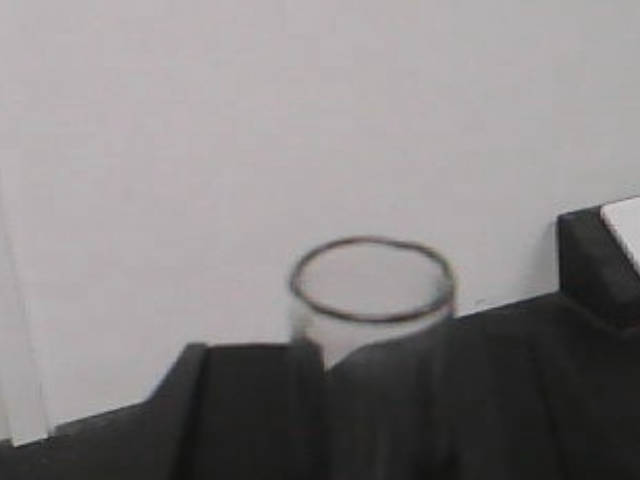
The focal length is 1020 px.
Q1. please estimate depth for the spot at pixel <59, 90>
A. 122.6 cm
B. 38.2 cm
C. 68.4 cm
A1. C

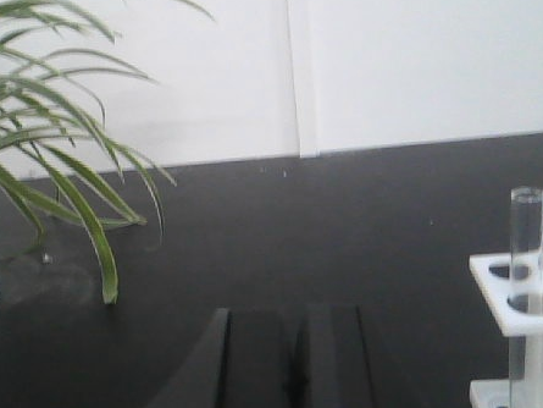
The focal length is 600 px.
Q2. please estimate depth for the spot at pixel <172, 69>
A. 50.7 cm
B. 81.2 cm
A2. B

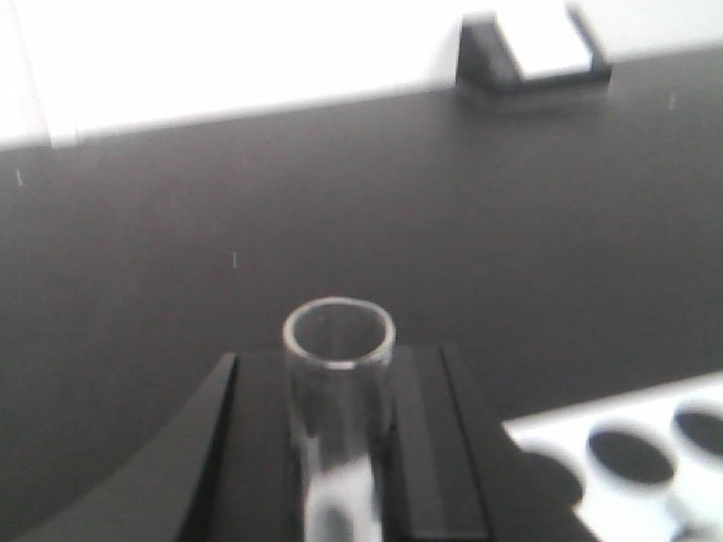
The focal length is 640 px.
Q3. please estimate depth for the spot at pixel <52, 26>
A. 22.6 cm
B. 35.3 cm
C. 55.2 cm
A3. C

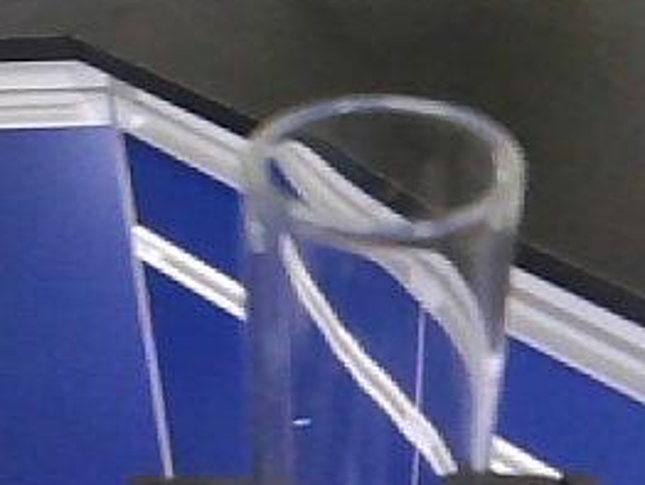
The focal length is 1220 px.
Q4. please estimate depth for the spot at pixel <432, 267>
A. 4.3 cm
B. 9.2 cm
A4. B

